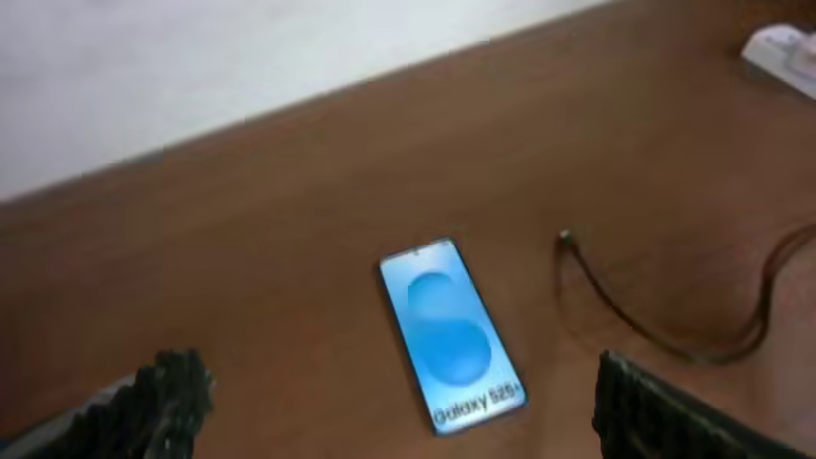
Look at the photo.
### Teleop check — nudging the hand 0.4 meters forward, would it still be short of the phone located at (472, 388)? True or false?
False.

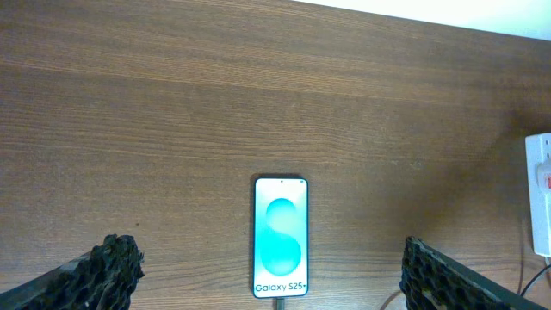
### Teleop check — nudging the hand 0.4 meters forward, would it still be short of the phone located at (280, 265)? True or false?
False.

